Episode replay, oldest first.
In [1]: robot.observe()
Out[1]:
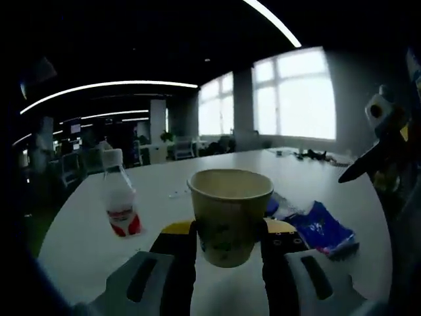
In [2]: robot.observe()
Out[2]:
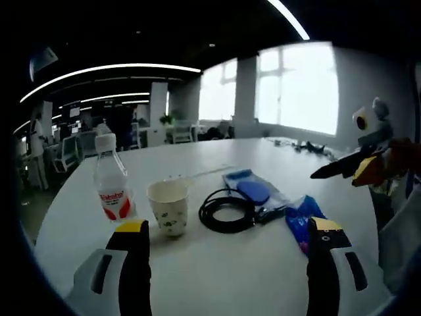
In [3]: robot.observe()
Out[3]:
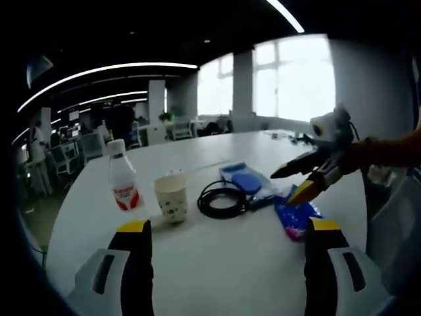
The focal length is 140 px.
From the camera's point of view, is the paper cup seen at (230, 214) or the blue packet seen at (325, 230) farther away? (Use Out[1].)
blue packet
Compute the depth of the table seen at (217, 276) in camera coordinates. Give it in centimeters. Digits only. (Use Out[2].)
14.0
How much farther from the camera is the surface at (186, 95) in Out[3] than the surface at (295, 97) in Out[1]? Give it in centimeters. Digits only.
271.2
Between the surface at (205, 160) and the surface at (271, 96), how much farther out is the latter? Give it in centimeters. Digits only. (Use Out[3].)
180.6
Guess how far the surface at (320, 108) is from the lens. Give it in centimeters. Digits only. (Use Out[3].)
175.2
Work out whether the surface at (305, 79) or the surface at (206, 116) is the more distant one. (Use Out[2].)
surface at (206, 116)
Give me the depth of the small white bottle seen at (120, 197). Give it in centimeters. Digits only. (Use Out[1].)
13.1
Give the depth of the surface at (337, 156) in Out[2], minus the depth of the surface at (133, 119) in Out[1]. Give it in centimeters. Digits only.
-382.5
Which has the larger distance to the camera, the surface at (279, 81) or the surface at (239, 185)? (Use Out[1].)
surface at (279, 81)
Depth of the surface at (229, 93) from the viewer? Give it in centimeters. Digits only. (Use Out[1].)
335.3
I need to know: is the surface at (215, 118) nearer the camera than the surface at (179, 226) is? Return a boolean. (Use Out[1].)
False
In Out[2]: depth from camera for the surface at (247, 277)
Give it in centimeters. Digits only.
13.9
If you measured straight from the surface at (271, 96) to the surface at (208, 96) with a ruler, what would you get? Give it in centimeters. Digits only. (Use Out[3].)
215.2
